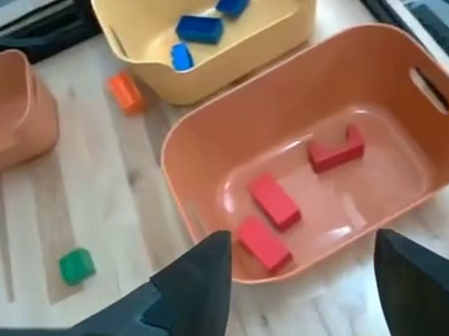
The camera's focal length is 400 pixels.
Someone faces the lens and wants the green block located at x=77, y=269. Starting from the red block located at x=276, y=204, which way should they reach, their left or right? right
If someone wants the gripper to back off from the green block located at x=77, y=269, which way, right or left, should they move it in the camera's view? right
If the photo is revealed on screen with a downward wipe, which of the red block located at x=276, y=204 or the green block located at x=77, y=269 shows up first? the red block
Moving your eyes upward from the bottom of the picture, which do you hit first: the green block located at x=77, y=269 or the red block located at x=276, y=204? the green block
